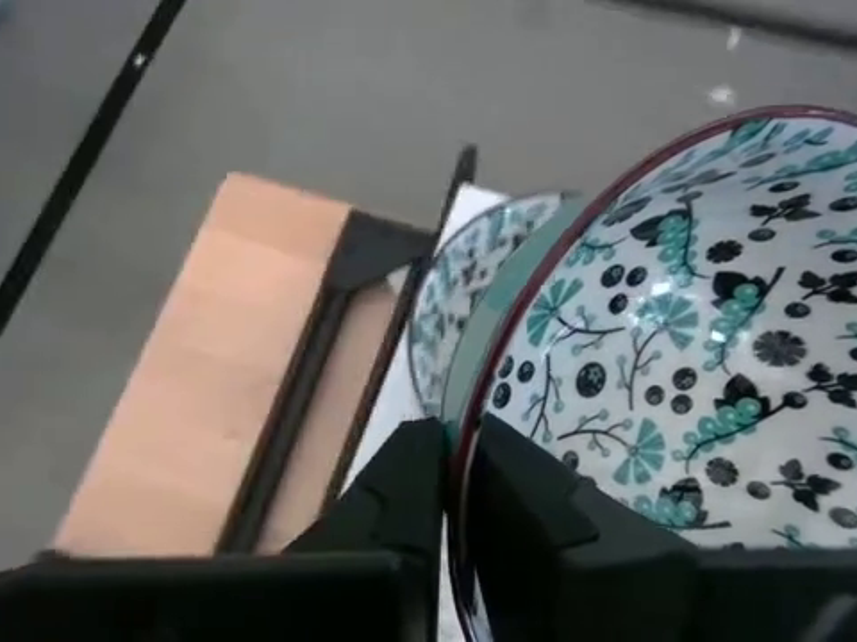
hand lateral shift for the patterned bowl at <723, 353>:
Right by 78 mm.
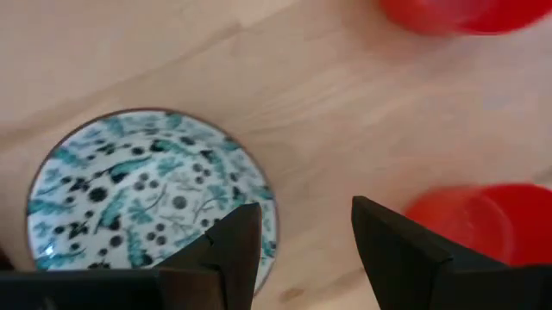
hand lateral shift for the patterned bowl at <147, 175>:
Left by 99 mm.
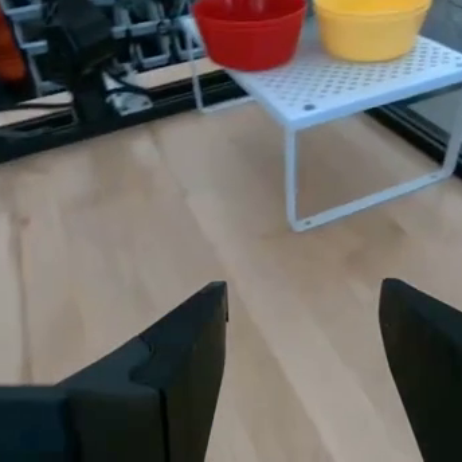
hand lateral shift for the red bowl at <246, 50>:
Left by 23 mm.
